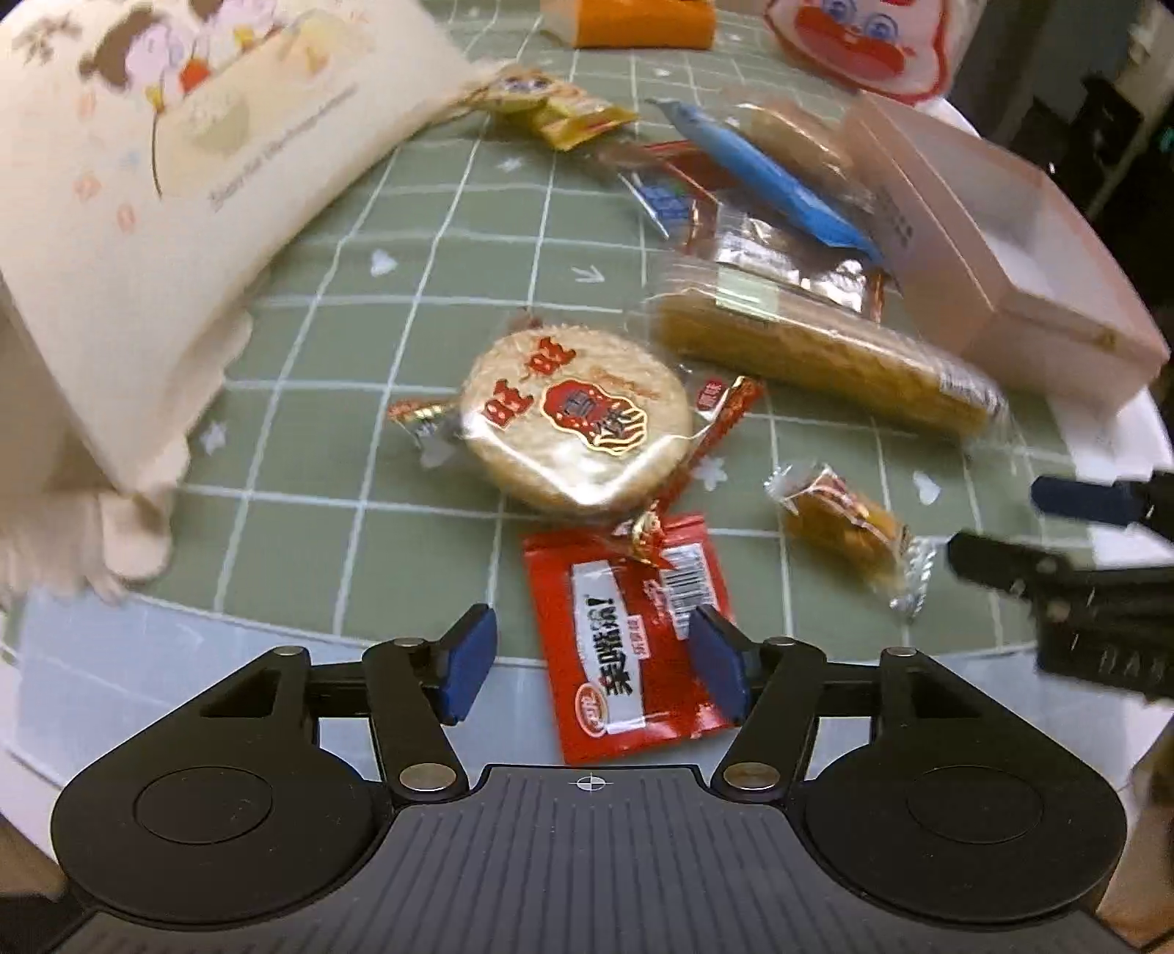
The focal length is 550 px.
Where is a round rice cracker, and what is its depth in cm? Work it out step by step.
Position in the image: (605, 425)
Edge pixels: (460, 400), (691, 440)
Apparent size = sqrt((691 - 460)^2 + (440 - 400)^2) = 234 px
Actual size: about 7.8 cm
Depth = focal length * actual size / apparent size = 550 * 7.8 / 234 = 18.3 cm
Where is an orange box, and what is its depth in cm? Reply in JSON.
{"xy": [682, 24], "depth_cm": 38.2}
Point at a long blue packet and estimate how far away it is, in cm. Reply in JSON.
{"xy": [760, 173], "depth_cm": 22.8}
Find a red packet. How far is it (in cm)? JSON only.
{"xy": [613, 617], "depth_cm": 16.7}
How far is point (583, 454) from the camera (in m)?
0.171
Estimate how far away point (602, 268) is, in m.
0.243
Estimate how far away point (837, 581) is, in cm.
18.5
